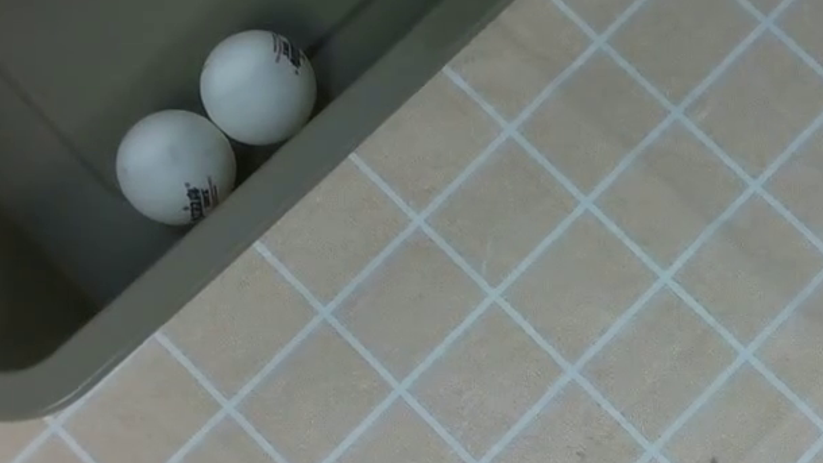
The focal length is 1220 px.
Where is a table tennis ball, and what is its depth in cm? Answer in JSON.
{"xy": [177, 155], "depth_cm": 42.2}
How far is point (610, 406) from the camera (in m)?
0.433
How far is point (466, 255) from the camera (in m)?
0.444
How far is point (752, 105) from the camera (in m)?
0.450
